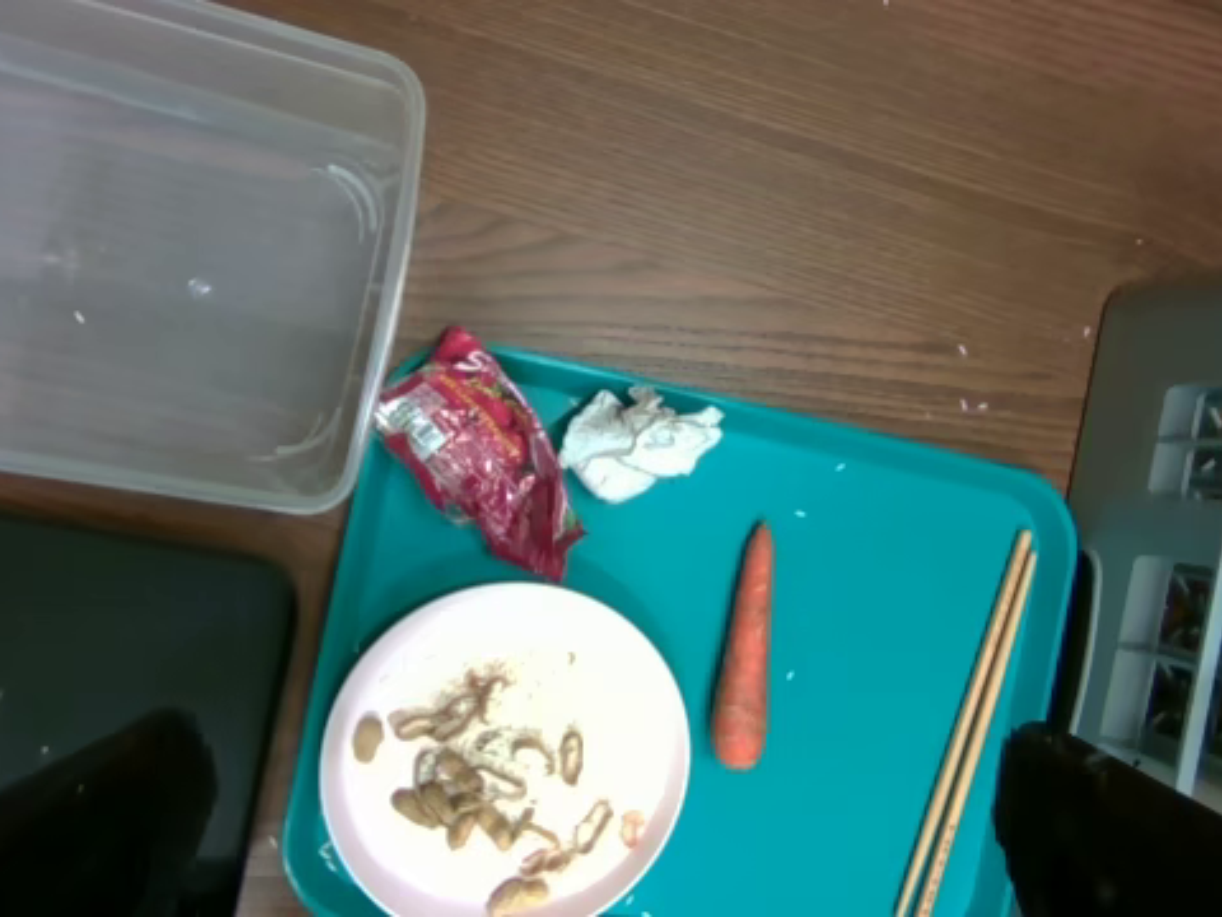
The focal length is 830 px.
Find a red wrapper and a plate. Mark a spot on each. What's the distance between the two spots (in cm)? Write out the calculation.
Red wrapper: at (459, 424), depth ≈ 40.6 cm
Plate: at (528, 632), depth ≈ 42.8 cm
Offset in the image plane ≈ 11.1 cm
Depth offset = 42.8 - 40.6 = 2.2 cm
Straight-line distance = sqrt(offset in the image plane^2 + depth offset^2) = sqrt(11.1^2 + 2.2^2) = 11.3 cm
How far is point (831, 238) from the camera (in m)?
0.47
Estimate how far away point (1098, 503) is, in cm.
48.6
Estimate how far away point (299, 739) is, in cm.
41.3
